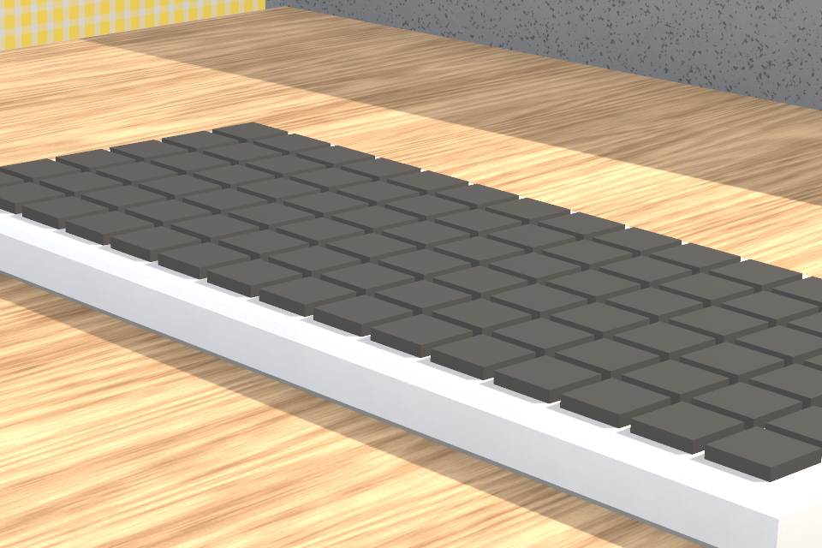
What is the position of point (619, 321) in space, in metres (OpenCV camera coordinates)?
(0.047, 0.011, 0.529)

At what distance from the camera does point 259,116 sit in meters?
0.80

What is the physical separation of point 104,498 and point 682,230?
0.25 m

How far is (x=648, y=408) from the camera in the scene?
0.48 m

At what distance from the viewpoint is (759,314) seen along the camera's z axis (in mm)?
537

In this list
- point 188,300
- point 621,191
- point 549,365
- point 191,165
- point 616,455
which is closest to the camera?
point 616,455

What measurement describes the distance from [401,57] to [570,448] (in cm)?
44.8

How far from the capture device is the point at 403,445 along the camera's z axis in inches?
19.59

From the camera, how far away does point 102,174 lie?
64.7 centimetres

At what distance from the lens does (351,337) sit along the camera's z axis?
52.2cm

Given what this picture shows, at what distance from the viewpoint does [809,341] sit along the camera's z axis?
51.9 cm

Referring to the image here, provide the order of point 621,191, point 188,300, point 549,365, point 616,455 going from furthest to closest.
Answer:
1. point 621,191
2. point 188,300
3. point 549,365
4. point 616,455

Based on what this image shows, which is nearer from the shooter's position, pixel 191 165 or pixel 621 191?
pixel 191 165

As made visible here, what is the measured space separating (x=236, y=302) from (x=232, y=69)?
1.100ft

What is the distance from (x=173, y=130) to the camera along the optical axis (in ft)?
2.53

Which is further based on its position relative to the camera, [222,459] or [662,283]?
[662,283]

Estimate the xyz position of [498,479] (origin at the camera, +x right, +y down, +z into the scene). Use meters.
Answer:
(0.018, 0.042, 0.480)

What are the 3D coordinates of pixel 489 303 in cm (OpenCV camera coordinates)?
(1.8, 0.7, 53.9)

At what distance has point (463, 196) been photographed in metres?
0.63

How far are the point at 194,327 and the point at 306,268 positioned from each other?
0.03 metres

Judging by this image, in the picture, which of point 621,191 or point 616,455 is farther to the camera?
point 621,191

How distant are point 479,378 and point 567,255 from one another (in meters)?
0.09

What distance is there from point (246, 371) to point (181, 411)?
3.1 centimetres
